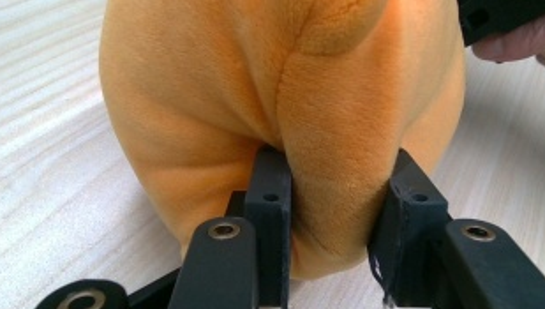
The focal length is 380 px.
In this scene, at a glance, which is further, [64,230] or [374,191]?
[64,230]

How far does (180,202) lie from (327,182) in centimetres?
4.2

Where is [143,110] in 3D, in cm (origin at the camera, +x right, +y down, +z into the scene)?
(-3.0, -1.0, 9.2)

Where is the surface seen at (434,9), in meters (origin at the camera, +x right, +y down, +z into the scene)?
(0.040, -0.036, 0.092)

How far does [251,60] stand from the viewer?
0.247ft

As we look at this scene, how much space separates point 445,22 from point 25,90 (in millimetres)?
177

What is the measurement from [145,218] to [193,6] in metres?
0.10

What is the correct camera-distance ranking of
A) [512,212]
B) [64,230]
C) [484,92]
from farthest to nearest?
[484,92] > [512,212] > [64,230]

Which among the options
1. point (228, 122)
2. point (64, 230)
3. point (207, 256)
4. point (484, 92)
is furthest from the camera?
point (484, 92)

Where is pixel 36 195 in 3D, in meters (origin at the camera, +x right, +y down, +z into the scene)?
(-0.089, 0.015, 0.149)

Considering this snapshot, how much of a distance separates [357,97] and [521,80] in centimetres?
29.2

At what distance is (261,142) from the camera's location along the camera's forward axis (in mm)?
96

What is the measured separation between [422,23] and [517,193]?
0.555 feet

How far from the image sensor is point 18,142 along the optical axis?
16.1 cm

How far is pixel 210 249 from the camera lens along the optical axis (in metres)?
0.07

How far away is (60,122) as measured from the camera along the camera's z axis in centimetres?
17.2

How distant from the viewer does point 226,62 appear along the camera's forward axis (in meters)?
0.09

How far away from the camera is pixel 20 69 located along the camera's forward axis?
0.18 metres

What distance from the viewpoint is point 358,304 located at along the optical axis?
0.15 meters

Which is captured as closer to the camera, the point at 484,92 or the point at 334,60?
the point at 334,60

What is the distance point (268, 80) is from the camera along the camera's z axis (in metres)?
0.08

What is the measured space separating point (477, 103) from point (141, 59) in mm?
244

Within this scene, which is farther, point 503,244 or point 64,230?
point 64,230
